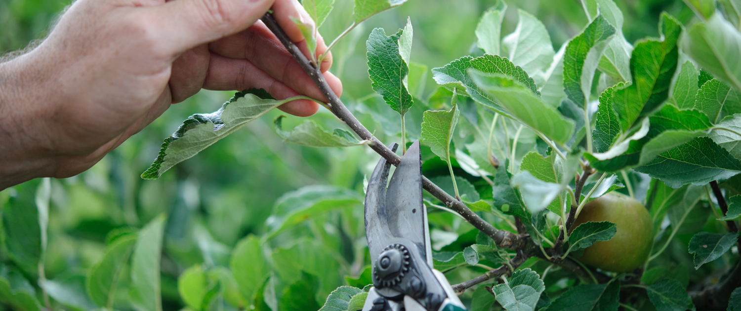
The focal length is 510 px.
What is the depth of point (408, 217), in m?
0.272
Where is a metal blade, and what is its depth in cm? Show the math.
Position in the image: (378, 210)
Endpoints: (373, 264), (392, 143)
Apparent span = √((392 - 373)² + (264 - 143)²) = 122 px
Actual span ≈ 6.9 cm
Distance from the camera = focal length · actual span / apparent span = 510 · 6.9 / 122 = 28.8 cm
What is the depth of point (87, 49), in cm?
28.4
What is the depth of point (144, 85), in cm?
28.2
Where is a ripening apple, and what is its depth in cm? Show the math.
Position in the image: (625, 237)
Endpoints: (613, 194), (623, 271)
Apparent span = √((623 - 613)² + (271 - 194)²) = 78 px
Actual span ≈ 4.6 cm
Distance from the camera = focal length · actual span / apparent span = 510 · 4.6 / 78 = 30.1 cm
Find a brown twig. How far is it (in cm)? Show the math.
Position in the image: (395, 161)
Endpoints: (262, 19), (608, 279)
Apparent span = √((608 - 262)² + (279 - 19)²) = 433 px
Actual span ≈ 23.7 cm
Distance from the camera = focal length · actual span / apparent span = 510 · 23.7 / 433 = 27.9 cm
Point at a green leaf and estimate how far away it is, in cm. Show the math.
Position in the image: (211, 129)
Endpoints: (142, 174), (305, 96)
Apparent span = √((305 - 142)² + (174 - 96)²) = 181 px
Actual span ≈ 9.7 cm
Distance from the camera = focal length · actual span / apparent span = 510 · 9.7 / 181 = 27.3 cm
